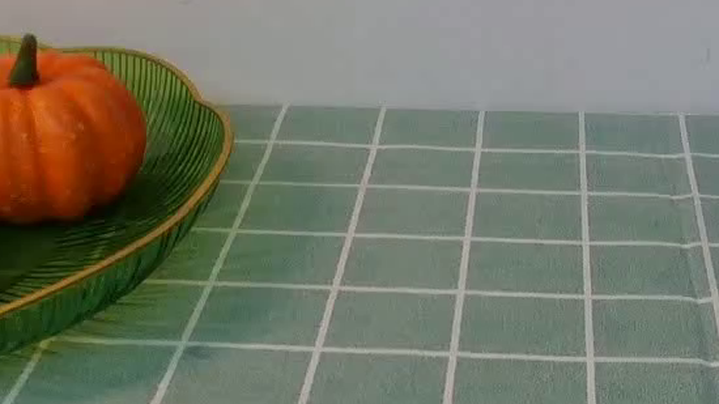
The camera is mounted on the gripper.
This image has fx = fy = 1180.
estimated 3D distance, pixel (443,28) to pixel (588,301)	7.6 inches
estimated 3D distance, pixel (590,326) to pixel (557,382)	1.4 inches
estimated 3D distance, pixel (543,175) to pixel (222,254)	5.8 inches
